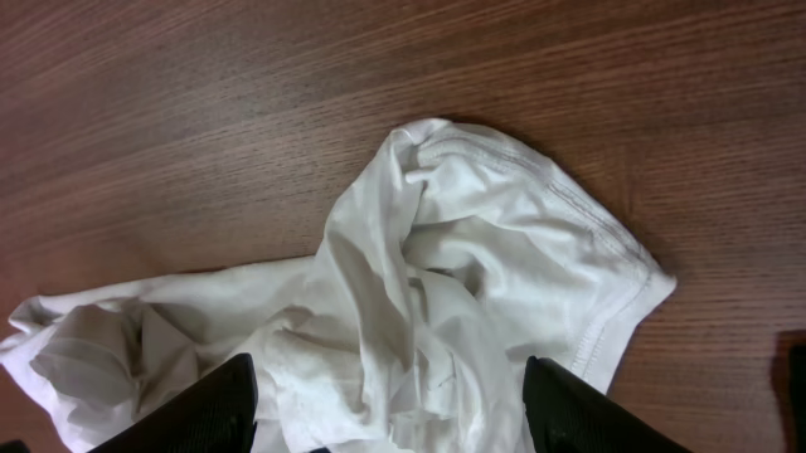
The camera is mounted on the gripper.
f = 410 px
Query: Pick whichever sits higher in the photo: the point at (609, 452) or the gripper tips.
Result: the gripper tips
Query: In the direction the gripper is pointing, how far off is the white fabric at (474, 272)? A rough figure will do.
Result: 10 cm
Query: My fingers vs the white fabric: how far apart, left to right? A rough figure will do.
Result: 4 cm right
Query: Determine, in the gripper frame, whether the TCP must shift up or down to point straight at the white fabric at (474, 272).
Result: down
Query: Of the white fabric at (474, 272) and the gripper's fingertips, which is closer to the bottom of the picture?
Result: the gripper's fingertips
